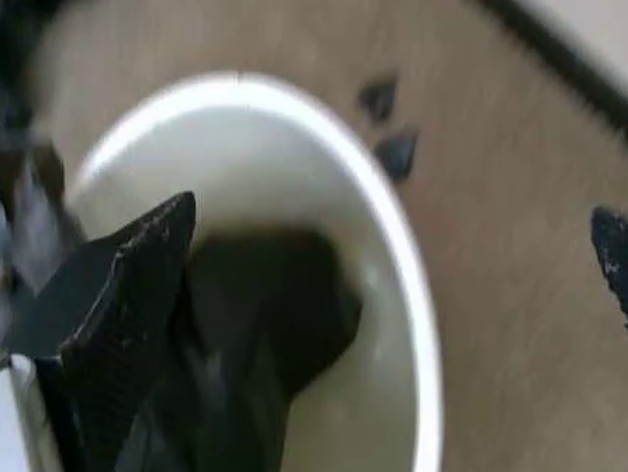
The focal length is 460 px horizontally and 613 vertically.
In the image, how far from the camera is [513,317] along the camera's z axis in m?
0.450

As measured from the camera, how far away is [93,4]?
0.685 meters

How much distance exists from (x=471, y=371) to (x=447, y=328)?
0.038 meters

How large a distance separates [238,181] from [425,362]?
168mm

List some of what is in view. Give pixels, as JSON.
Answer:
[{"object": "bag", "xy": [265, 333]}]

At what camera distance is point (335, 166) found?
27.3 cm

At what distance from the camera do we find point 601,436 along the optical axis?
1.350 feet

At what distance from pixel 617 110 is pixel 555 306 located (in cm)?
15.2

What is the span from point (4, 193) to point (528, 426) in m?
0.451

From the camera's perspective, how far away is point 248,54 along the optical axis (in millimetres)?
591

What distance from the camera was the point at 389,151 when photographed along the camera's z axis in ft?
1.684

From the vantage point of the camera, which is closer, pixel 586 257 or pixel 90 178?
pixel 90 178

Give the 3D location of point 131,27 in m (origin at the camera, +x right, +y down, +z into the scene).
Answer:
(-0.261, -0.225, 0.658)

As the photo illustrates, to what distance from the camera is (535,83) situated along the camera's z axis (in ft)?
1.538

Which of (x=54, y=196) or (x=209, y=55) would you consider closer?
(x=54, y=196)

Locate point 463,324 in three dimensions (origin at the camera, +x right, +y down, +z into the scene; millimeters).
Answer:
(154, 68, 464)

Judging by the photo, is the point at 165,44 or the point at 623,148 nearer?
the point at 623,148

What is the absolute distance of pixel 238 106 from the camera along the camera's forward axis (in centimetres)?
27.1
